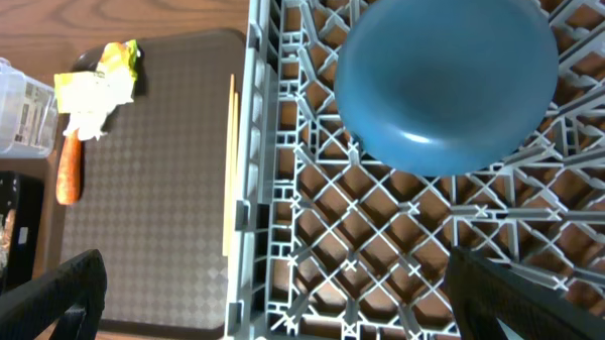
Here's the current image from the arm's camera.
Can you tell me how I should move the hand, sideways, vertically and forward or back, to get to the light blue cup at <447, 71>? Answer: Right 14.2 cm, up 2.2 cm, forward 21.2 cm
